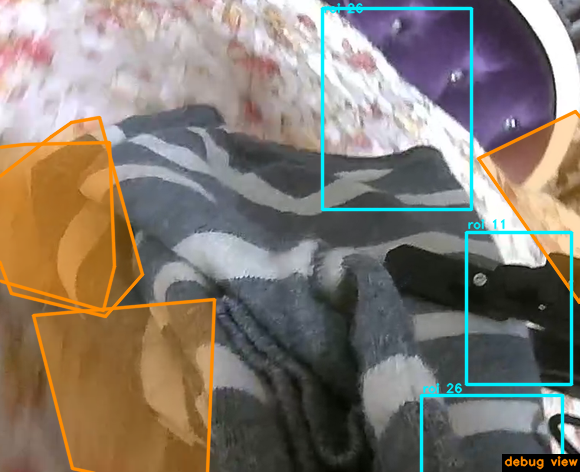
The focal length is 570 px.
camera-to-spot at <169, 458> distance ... 184 mm
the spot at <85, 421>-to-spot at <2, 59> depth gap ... 64 mm
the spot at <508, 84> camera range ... 645 mm
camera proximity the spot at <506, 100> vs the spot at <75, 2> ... the spot at <75, 2>
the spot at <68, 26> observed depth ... 284 mm
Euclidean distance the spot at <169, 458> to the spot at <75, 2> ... 260 mm
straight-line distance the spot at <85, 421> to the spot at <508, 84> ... 625 mm
